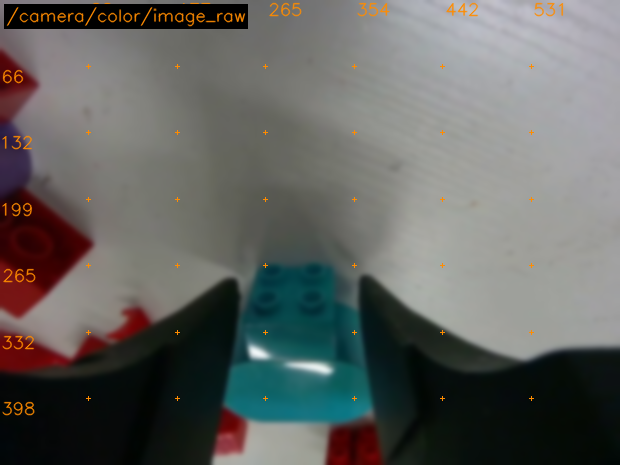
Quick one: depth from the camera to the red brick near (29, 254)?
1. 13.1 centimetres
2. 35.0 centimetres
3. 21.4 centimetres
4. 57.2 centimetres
1.

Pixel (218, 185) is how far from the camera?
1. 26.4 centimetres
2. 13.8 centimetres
2.

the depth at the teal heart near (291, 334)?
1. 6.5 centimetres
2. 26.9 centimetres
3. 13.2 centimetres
3.

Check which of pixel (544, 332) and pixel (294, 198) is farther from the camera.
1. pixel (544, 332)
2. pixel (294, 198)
1.

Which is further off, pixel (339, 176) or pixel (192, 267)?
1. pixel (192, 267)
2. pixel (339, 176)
1.

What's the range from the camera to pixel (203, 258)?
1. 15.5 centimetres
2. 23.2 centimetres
1.

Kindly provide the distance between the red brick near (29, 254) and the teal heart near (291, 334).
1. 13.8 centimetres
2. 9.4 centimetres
2.

